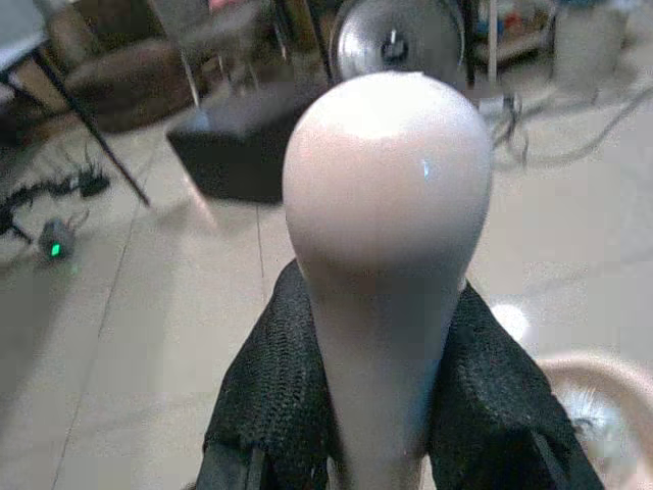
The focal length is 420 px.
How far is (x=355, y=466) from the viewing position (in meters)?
0.072

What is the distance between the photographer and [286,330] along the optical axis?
0.208ft

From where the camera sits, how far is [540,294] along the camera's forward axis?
0.897 m

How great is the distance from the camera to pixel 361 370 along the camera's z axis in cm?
5.6

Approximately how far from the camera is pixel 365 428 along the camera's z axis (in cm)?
6.4

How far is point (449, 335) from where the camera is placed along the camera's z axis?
2.50 inches

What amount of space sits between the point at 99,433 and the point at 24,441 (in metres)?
0.198

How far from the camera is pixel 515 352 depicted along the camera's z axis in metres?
0.063

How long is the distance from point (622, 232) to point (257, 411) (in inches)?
44.03

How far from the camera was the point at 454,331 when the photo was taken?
0.064 m

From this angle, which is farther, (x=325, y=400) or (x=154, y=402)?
(x=154, y=402)

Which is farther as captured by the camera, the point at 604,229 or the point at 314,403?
the point at 604,229

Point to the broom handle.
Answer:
[384,235]

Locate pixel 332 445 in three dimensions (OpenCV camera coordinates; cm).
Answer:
(0.0, 3.4, 7.1)

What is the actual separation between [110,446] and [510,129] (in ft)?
4.563

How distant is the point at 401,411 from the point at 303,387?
1.5cm

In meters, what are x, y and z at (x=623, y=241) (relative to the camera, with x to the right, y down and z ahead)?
(0.660, -0.009, 0.927)
